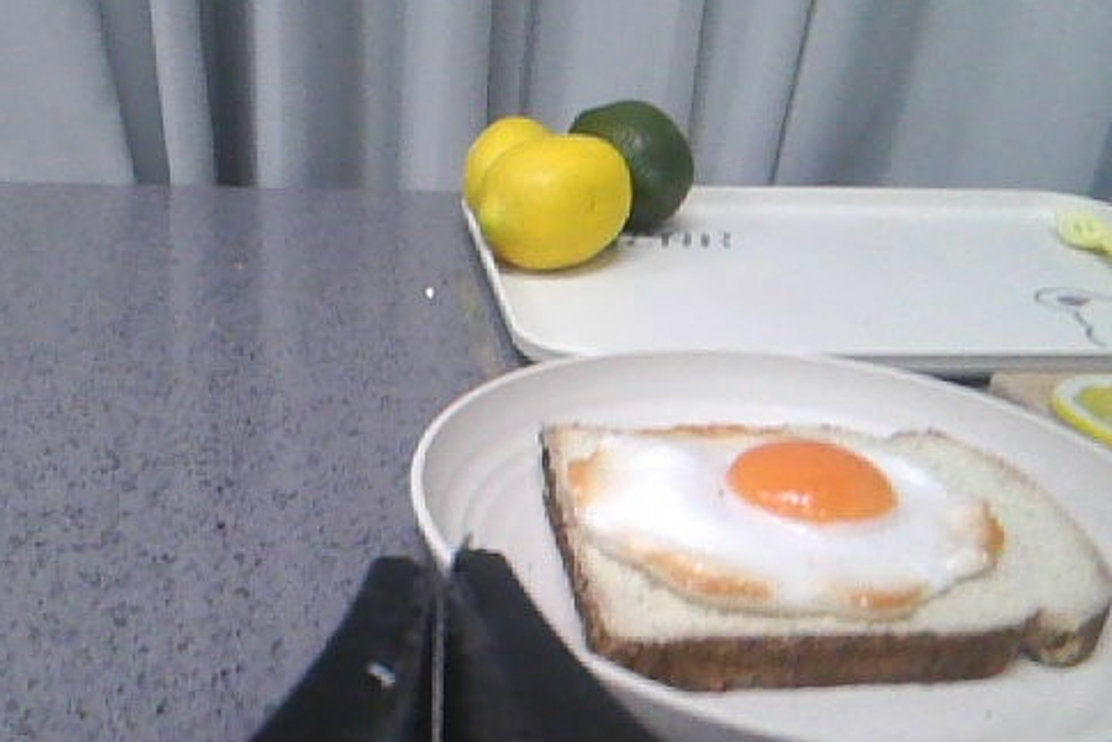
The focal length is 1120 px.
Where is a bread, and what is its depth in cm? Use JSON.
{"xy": [1041, 600], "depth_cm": 26.6}
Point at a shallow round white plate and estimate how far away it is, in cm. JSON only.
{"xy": [1025, 727], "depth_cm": 24.8}
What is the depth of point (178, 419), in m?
0.388
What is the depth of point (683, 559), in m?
0.266
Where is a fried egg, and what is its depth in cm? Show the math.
Pixel: (750, 520)
Edges: (578, 516), (998, 530)
Size in pixels = sqrt((998 - 578)^2 + (530 - 516)^2) = 420 px
True size ≈ 10.5 cm
Depth = focal length * true size / size in pixels = 1120 * 10.5 / 420 = 28.0 cm
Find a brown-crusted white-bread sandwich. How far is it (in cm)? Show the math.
Pixel: (685, 616)
Edges: (564, 558), (1099, 558)
Size in pixels = 1099 - 564 = 535 px
True size ≈ 13.2 cm
Depth = focal length * true size / size in pixels = 1120 * 13.2 / 535 = 27.6 cm
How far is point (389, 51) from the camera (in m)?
0.704
